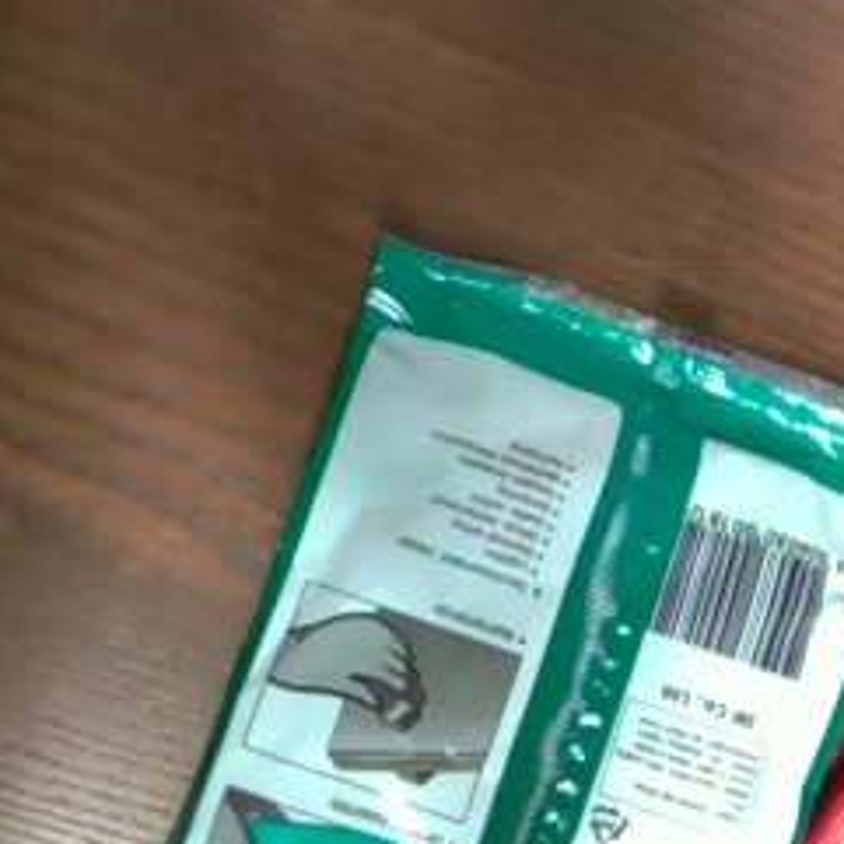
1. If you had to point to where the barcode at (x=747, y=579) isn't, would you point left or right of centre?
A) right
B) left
B
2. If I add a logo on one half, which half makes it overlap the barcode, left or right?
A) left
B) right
B
